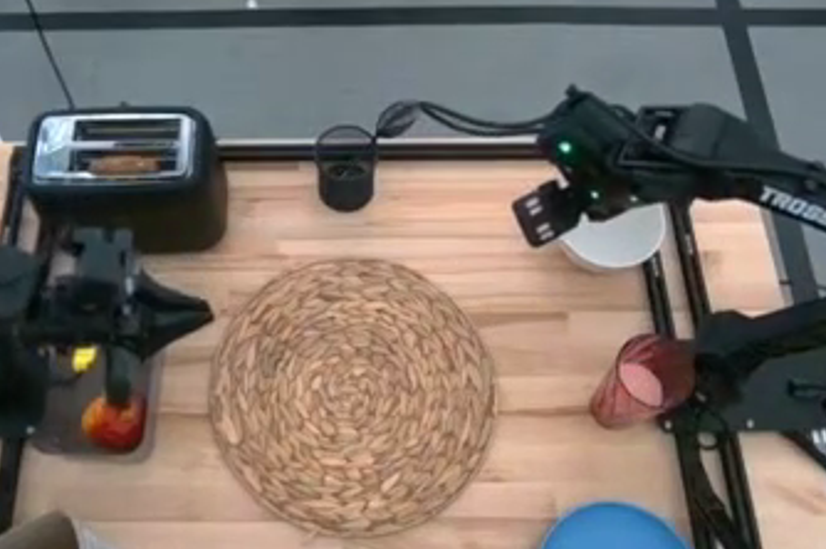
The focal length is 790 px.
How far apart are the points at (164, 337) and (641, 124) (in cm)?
48.4
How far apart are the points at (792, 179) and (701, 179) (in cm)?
7.3
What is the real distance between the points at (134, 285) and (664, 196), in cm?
50.5
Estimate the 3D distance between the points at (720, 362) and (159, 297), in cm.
63.3
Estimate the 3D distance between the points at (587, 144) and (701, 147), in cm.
10.0
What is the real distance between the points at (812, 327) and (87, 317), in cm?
70.6
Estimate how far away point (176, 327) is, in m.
0.73
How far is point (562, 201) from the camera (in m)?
0.85
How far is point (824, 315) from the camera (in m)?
0.78
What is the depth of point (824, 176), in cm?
66.5
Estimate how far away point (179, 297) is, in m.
0.75
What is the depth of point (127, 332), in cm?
70.3
